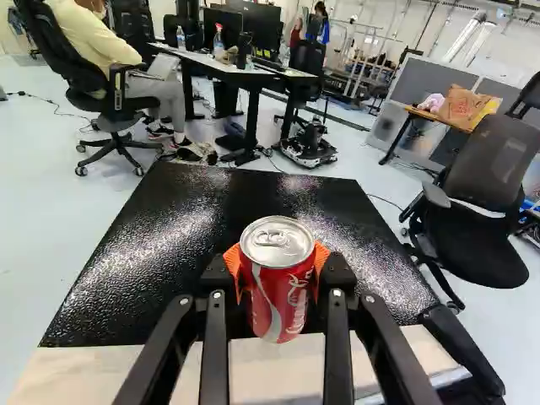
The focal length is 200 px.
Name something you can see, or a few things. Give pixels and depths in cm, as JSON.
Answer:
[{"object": "desk", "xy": [215, 68], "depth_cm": 141.5}, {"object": "office chair", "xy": [498, 176], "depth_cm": 101.7}, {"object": "red can", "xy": [278, 299], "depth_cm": 14.2}]

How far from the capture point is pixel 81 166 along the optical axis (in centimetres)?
146.3

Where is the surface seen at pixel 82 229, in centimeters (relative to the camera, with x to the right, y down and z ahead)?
(-114.7, 10.6, 115.5)

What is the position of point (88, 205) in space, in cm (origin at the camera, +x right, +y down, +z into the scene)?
(-124.7, -4.2, 129.7)

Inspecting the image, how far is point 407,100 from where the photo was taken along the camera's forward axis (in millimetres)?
2690

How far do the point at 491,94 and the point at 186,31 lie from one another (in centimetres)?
329.4

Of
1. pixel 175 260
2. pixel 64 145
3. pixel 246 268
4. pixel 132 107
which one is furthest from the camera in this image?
pixel 64 145

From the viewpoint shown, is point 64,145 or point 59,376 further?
point 64,145

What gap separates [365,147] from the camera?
3164 millimetres

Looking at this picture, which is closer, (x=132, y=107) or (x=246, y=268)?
(x=246, y=268)

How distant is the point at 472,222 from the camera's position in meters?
1.128

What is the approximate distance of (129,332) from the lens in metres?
0.184

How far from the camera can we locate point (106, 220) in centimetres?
123.6

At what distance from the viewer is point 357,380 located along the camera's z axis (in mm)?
191

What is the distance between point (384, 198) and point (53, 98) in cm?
423.3

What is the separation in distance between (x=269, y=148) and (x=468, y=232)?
1968 mm

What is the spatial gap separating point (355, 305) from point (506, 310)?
76.79 inches

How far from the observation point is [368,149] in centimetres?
309.7
